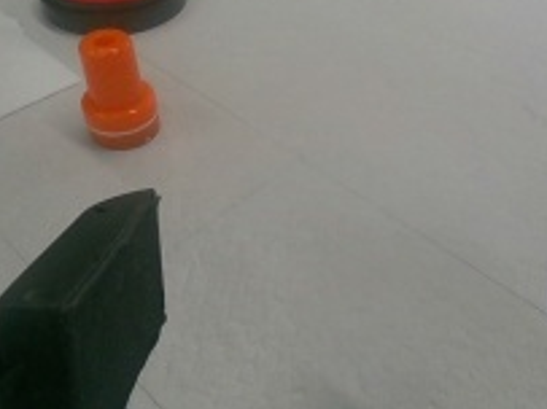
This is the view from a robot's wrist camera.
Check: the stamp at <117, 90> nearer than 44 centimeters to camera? yes
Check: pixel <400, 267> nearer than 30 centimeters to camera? yes
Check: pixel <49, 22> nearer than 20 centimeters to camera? no
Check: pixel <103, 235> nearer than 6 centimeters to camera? no
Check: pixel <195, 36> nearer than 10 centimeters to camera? no
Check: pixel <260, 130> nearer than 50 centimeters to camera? yes
